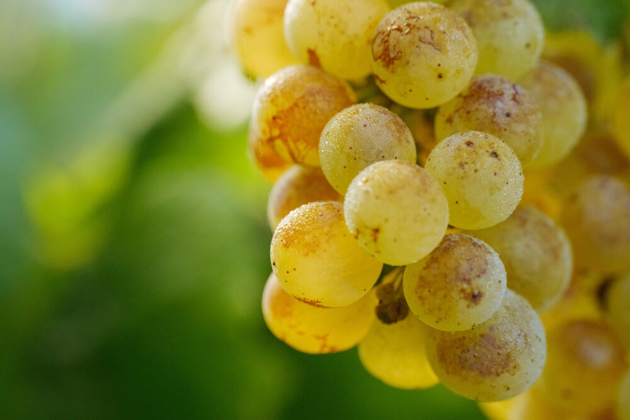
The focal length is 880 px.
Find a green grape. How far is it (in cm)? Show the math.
Location: (491, 353)
Endpoints: (438, 376), (544, 330)
Span in the image = √((544 - 438)² + (376 - 330)²) = 116 px
Actual span ≈ 1.5 cm
Distance = focal length × actual span / span in the image = 880 × 1.5 / 116 = 11.4 cm
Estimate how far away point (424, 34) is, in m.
0.113
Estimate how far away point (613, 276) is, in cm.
14.8
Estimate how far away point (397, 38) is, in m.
0.114
